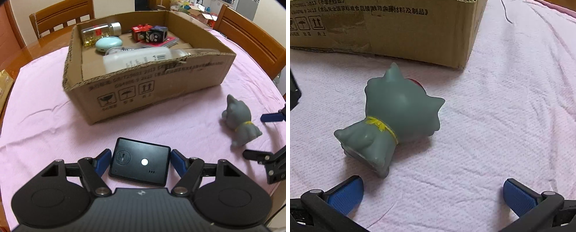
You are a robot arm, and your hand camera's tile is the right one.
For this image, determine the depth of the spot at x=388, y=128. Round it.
About 13 cm.
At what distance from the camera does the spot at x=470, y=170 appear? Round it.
About 15 cm.
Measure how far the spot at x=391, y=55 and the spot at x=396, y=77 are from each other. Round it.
About 7 cm.
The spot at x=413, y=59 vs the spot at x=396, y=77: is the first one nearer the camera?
No.
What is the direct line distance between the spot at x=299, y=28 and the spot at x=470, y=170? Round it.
About 24 cm.
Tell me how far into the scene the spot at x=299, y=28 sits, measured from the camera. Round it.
About 20 cm.
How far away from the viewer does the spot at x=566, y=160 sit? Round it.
About 15 cm.
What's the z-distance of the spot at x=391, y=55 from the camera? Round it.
About 21 cm.
